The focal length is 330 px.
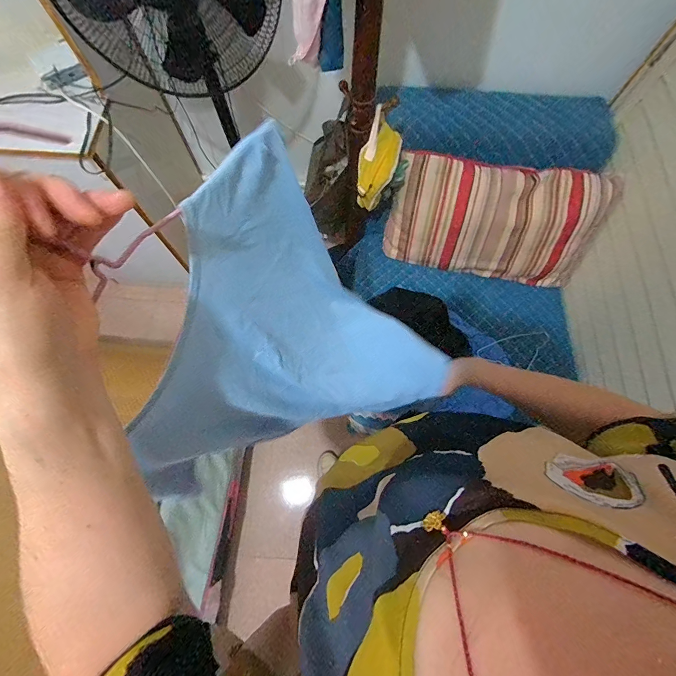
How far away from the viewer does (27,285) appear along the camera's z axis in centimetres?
17.1

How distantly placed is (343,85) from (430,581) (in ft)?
3.23

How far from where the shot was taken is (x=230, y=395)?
40.7cm

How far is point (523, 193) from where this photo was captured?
1012mm

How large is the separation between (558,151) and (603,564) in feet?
4.04

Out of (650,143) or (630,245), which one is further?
(630,245)

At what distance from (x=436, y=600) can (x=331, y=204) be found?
1.16 metres

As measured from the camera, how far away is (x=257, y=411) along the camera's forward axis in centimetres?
45.5

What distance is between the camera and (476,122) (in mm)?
1013

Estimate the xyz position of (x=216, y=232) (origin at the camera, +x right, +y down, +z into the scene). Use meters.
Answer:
(-0.114, -0.099, 0.313)

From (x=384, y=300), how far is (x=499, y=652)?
104.2 centimetres

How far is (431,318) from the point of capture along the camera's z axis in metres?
1.11

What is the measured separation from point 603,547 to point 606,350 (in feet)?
3.49

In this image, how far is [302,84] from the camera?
110.3 cm

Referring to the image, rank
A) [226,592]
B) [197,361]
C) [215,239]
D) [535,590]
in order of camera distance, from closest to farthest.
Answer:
[535,590] → [215,239] → [197,361] → [226,592]

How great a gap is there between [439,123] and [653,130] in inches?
21.43

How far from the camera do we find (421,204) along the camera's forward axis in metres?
1.05

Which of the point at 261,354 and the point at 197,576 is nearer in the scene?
the point at 261,354

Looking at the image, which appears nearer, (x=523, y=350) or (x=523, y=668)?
(x=523, y=668)

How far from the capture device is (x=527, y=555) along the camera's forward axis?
174mm

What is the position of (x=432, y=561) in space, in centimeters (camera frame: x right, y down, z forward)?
(5.6, 13.2, 19.7)

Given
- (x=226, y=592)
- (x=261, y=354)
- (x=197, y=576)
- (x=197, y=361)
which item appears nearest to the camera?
(x=197, y=361)

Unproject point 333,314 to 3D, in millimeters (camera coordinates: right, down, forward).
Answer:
(-8, -39, 542)
